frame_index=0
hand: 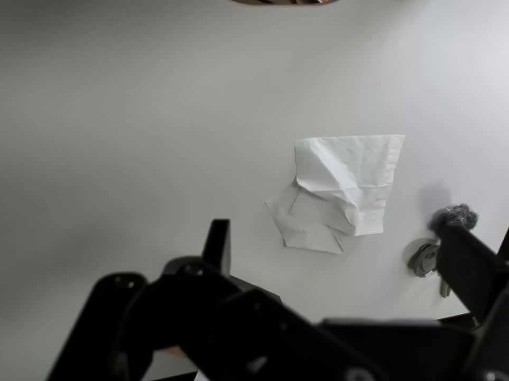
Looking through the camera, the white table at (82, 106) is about 22 inches away.
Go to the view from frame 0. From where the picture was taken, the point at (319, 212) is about 30 inches away.
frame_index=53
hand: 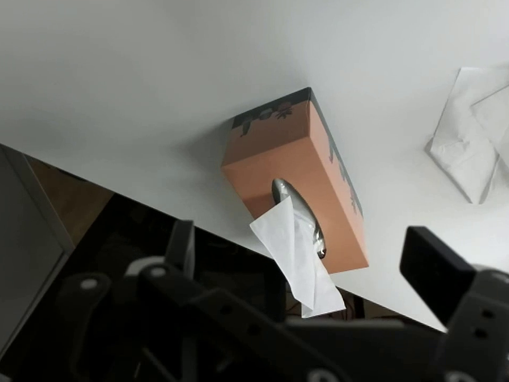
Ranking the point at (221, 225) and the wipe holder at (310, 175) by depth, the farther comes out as the point at (221, 225).
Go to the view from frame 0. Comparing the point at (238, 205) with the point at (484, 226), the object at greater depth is the point at (484, 226).
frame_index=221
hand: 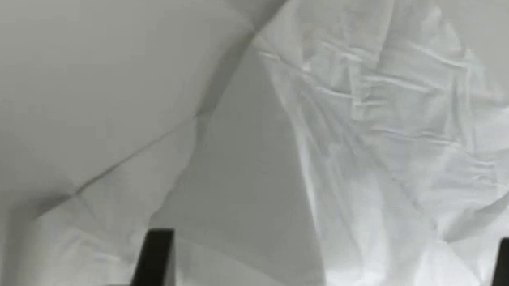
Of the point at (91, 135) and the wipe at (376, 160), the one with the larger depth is the wipe at (376, 160).
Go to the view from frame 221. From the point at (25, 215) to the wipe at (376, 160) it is 7 inches.
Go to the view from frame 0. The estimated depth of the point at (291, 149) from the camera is 26 inches.
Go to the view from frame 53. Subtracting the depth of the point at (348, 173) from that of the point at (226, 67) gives -4 inches.
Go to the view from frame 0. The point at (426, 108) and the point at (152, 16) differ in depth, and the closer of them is the point at (152, 16).
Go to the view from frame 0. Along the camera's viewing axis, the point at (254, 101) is 24 inches out.
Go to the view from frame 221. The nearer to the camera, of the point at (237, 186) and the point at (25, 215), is the point at (25, 215).
